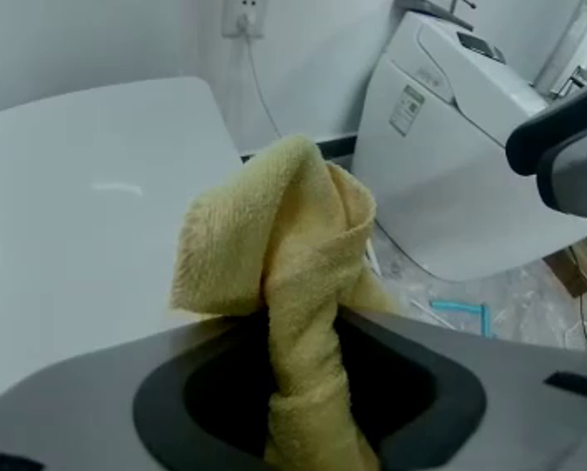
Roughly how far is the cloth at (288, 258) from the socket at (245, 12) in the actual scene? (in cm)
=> Estimated: 48.9 centimetres.
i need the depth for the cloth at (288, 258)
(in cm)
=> Roughly 9.0 centimetres from the viewpoint.
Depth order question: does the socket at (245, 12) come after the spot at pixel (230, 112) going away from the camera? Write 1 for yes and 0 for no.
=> 0
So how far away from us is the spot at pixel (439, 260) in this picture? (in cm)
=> Roughly 64.1 centimetres.
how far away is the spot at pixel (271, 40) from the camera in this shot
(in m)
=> 0.422 metres from the camera.
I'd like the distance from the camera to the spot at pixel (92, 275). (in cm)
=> Somewhere near 11.6 centimetres.
